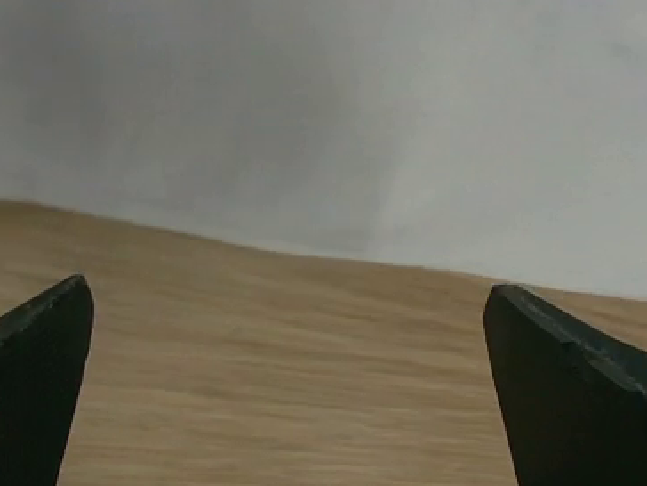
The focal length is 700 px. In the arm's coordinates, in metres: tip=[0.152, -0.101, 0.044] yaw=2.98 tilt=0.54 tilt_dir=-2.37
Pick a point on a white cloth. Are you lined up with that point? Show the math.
White cloth: at (523, 32)
Going straight down, the gripper lands at: (239, 215)
Offset right in the image: about 0.082 m
Offset up in the image: about 0.044 m
Image right, in the arm's axes = (cos(yaw), sin(yaw)) = (cos(2.98), sin(2.98)) = (-0.987, 0.161)
Image up, in the arm's axes = (-sin(yaw), cos(yaw)) = (-0.161, -0.987)
Move = offset right * image right + offset up * image up = 0.082 * (-0.987, 0.161) + 0.044 * (-0.161, -0.987) = (-0.088, -0.030) m
Goal = tip + move = (0.152, -0.101) + (-0.088, -0.030) = (0.064, -0.131) m
Length of the move = sqrt((-0.088)^2 + (-0.030)^2) = 0.093 m
Lined up (within 0.02 m)? 0.093 >= 0.02, so no
